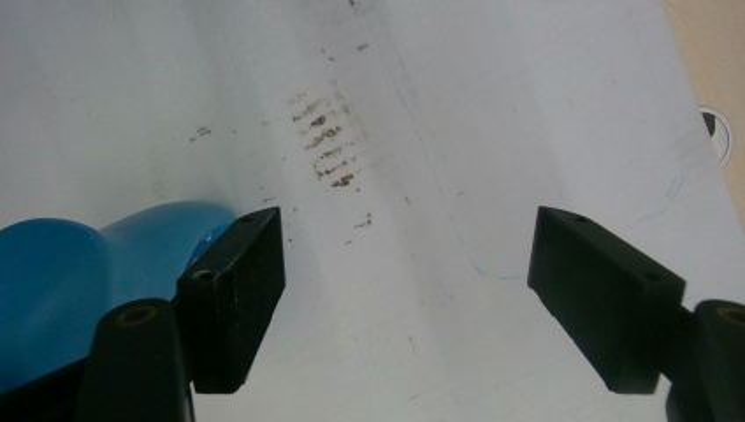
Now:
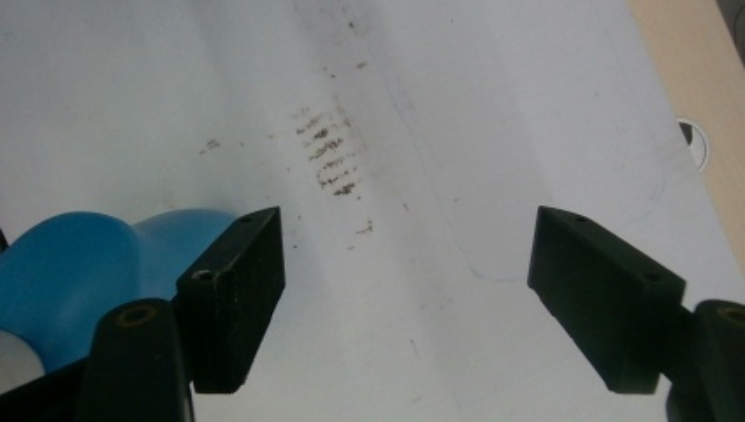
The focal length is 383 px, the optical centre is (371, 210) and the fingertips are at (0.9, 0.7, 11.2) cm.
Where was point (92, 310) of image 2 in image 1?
[61, 322]
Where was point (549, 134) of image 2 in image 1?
[562, 124]
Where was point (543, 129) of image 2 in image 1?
[556, 118]
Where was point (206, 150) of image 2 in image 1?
[197, 137]
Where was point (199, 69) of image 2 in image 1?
[188, 50]
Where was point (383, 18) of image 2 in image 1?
out of view
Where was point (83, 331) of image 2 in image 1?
[48, 347]
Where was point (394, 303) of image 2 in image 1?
[393, 299]
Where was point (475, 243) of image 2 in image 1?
[478, 239]
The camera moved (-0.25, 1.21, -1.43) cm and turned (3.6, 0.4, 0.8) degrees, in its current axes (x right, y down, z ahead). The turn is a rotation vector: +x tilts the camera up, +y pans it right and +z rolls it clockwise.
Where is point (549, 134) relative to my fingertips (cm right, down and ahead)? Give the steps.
Match in image 1: (562, 124)
Lens distortion: small
With the camera's turn undone = (562, 124) rotated by (-3.6, -0.4, -0.8) degrees = (555, 147)
Parallax in y = 147 − 134 = 13 px
Pixels from centre = 147 − 210 = -63 px
Depth = (focal length × move down − pixels from centre × move ahead) / parallax = (383 × 1.21 − (-63) × (-1.43)) / 13 = (463.43 − 90.09) / 13 = 373.34 / 13 = 28.7 cm
Right of the camera = (x − centre x) × depth / focal length = (549 − 371) × 28.7 / 383 = 13.3 cm
Down from the camera = (y − centre y) × depth / focal length = (134 − 210) × 28.7 / 383 = -5.7 cm
Offset = (right, down, depth) − fingertips = (13.3, -5.7, 28.7) − (0.9, 0.7, 11.2) = (12.4, -6.4, 17.5) cm
Would the fingertips close on that exact spot? no
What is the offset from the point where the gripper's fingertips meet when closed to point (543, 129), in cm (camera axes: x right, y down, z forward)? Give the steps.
Match in image 1: (556, 118)
Lens distortion: small
With the camera's turn undone = (556, 118) rotated by (-3.6, -0.4, -0.8) degrees = (549, 141)
Parallax in y = 141 − 129 = 12 px
Pixels from centre = 141 − 210 = -69 px
Depth = (focal length × move down − pixels from centre × move ahead) / parallax = (383 × 1.21 − (-69) × (-1.43)) / 12 = (463.43 − 98.67) / 12 = 364.76 / 12 = 30.4 cm
Right of the camera = (x − centre x) × depth / focal length = (543 − 371) × 30.4 / 383 = 13.7 cm
Down from the camera = (y − centre y) × depth / focal length = (129 − 210) × 30.4 / 383 = -6.4 cm
Offset = (right, down, depth) − fingertips = (13.7, -6.4, 30.4) − (0.9, 0.7, 11.2) = (12.8, -7.1, 19.2) cm
Would the fingertips close on that exact spot? no
